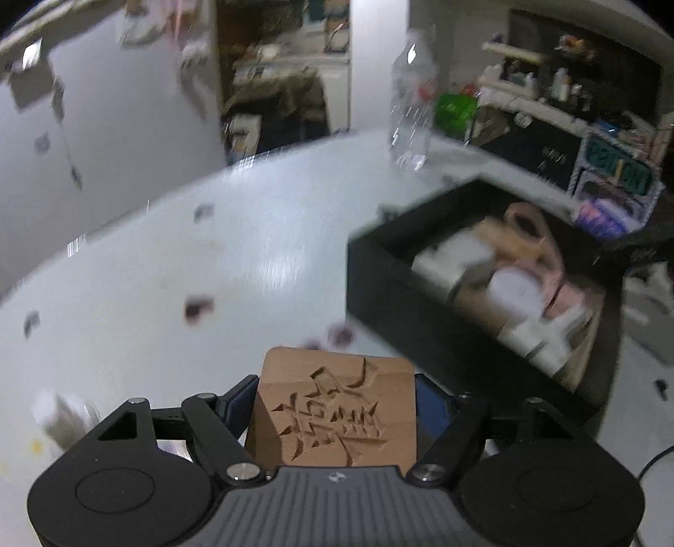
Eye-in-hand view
Seen from the camera, which is farther off, the pale table located at (x=169, y=274) or the carved wooden block located at (x=338, y=415)? Use a full sentence.
=> Seen from the camera, of the pale table located at (x=169, y=274) and the carved wooden block located at (x=338, y=415) the further one is the pale table.
the depth at the spot at pixel (x=199, y=169)? Use a full sentence.
=> The depth of the spot at pixel (x=199, y=169) is 41.0 inches.
Am I right that the black box located at (x=421, y=331) is closer to the camera than the spot at pixel (x=371, y=96), or not? (Y/N)
=> Y.
Estimate depth: the spot at pixel (x=582, y=277). Use a full sentence.
=> The estimated depth of the spot at pixel (x=582, y=277) from the camera is 9.4 inches.
